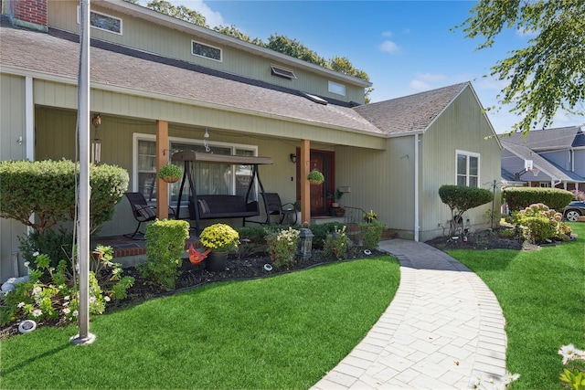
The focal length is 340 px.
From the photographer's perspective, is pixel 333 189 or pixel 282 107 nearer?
pixel 282 107

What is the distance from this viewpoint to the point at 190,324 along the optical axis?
360cm

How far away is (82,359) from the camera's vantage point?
2885 millimetres

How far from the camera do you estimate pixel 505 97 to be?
6648 millimetres

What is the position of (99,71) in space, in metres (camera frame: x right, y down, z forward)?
(-3.45, -2.20, 6.10)

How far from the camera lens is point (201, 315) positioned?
12.5 feet

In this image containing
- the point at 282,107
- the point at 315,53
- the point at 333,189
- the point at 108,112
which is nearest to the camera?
the point at 108,112

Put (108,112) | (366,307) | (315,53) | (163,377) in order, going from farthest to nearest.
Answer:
1. (315,53)
2. (108,112)
3. (366,307)
4. (163,377)

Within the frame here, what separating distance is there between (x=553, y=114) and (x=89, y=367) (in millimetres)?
8197

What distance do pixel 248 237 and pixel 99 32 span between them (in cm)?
682

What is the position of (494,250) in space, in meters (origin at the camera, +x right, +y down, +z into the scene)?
(4.67, 1.29, 7.88)

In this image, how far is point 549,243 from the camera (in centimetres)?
895

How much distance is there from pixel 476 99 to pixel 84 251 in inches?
477

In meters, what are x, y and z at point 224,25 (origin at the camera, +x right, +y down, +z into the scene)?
(-4.77, -11.90, 23.91)

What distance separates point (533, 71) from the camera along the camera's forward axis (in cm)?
634

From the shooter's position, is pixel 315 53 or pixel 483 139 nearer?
pixel 483 139

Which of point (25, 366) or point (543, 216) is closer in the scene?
point (25, 366)

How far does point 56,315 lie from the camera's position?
3.60 m

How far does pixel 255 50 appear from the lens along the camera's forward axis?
11539 mm

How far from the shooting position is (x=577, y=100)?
6586 millimetres

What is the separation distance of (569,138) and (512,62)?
991 inches

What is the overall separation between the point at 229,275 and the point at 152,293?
1.24 metres

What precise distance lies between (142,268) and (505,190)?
13790mm
